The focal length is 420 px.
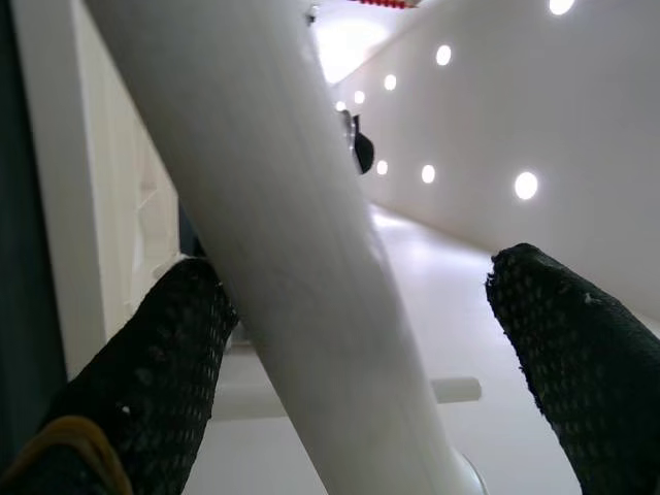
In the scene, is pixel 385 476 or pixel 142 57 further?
pixel 385 476

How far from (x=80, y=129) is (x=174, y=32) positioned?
0.717ft

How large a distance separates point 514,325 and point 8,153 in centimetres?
26.1

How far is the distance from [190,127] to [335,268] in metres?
0.04

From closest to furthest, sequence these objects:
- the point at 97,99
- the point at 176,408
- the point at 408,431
the point at 176,408
the point at 408,431
the point at 97,99

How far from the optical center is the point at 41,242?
10.40 inches

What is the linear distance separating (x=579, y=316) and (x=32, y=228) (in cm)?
28.7

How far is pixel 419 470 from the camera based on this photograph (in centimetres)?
9.2

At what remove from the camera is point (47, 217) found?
251 mm

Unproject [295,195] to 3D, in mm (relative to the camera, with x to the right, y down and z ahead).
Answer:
(-6, -9, 76)

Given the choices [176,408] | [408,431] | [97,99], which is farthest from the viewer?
[97,99]

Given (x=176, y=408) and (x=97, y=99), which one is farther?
(x=97, y=99)

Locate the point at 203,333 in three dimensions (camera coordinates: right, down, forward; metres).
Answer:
(-0.023, 0.016, 0.075)

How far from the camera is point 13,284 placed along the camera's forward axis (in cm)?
23.5

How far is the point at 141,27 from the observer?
0.211ft

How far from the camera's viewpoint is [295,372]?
84 mm

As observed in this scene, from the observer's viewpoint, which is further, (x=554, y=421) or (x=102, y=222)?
(x=102, y=222)

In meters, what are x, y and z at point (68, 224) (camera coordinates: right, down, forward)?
(-0.161, -0.012, 0.256)

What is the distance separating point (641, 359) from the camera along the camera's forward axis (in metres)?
0.06

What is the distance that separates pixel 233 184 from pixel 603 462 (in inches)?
2.88

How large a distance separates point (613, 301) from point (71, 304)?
301mm

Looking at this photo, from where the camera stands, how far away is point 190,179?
7.6 centimetres

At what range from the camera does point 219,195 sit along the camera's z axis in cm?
7.6
